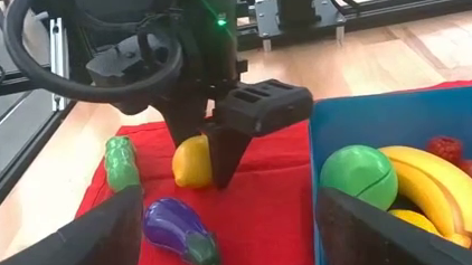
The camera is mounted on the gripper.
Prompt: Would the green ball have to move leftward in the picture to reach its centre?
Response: Yes

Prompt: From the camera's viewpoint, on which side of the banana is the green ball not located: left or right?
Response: Right

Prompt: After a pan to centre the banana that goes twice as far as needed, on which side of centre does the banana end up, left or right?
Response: Left

